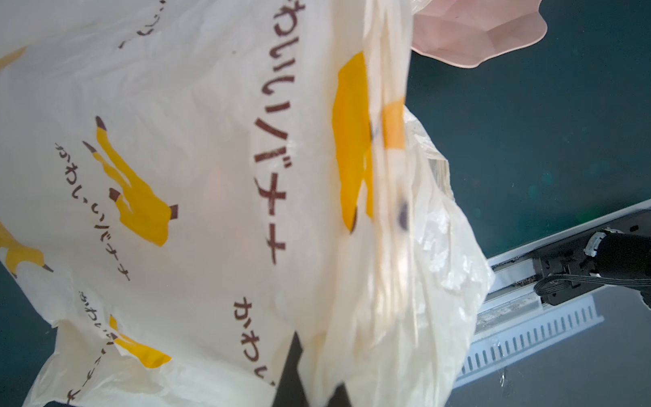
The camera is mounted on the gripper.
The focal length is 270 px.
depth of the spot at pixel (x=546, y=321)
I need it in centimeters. 38.0
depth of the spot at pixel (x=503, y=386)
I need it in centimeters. 37.0
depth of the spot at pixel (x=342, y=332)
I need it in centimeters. 7.7
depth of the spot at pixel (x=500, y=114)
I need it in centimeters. 35.7
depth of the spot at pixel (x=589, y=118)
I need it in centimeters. 38.5
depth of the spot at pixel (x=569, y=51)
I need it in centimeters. 37.6
